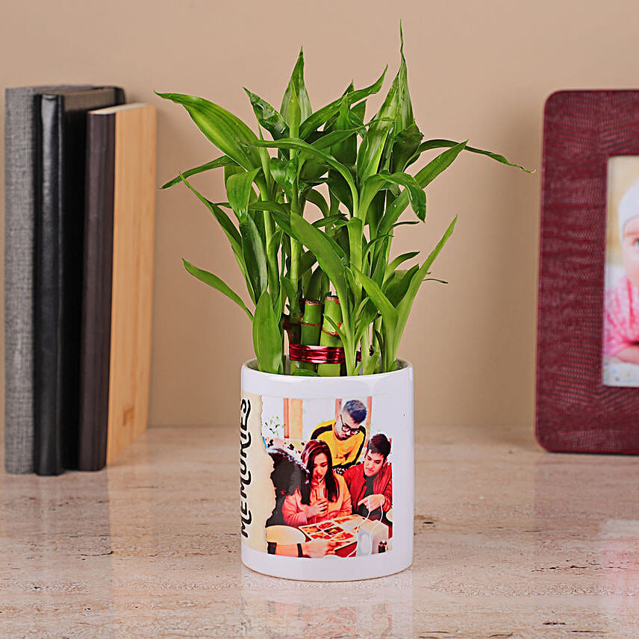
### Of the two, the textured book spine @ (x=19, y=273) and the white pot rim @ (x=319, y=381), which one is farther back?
the textured book spine

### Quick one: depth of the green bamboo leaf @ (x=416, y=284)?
64.1 centimetres

